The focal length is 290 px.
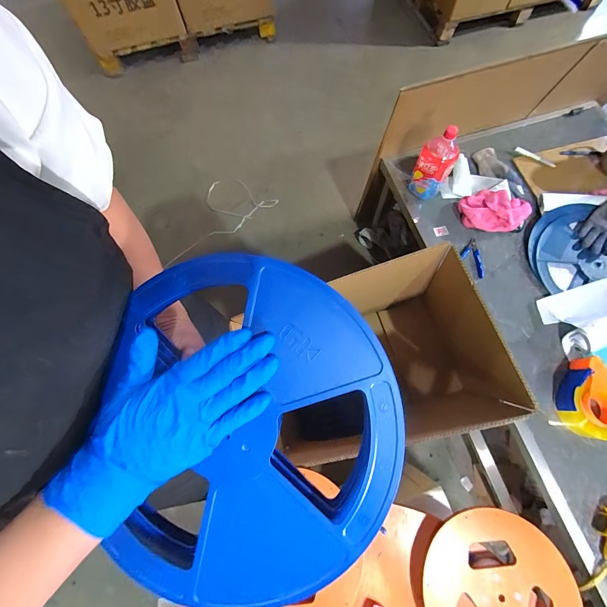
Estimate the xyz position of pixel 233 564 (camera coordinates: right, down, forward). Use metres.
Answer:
(-0.065, 0.241, 0.269)

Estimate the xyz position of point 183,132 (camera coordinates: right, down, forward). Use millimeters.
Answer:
(-722, -1023, 1715)

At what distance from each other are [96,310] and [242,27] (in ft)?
7.79

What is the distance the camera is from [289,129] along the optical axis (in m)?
1.62

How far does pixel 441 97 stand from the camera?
0.77 metres

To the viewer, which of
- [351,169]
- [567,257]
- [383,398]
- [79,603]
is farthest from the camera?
[351,169]

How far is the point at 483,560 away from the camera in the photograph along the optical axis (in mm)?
560

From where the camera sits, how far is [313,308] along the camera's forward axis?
274 mm

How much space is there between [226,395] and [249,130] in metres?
1.80

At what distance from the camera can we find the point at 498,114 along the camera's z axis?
91.0cm

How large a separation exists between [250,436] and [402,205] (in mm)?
891

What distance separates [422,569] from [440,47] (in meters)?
2.43

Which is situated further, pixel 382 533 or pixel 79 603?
pixel 79 603

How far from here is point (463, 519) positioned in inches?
22.76

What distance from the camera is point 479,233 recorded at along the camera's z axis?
33.75 inches

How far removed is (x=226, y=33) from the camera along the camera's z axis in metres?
1.84

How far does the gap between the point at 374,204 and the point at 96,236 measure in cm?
111.7

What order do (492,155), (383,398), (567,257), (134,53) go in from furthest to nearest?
(134,53)
(492,155)
(567,257)
(383,398)

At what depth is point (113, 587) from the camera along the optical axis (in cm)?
106.1

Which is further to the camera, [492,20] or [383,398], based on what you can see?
[492,20]

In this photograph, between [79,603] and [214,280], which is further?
[79,603]

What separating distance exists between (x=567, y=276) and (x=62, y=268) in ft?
3.51

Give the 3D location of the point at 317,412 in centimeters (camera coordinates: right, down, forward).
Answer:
(3.7, 29.6, 78.6)
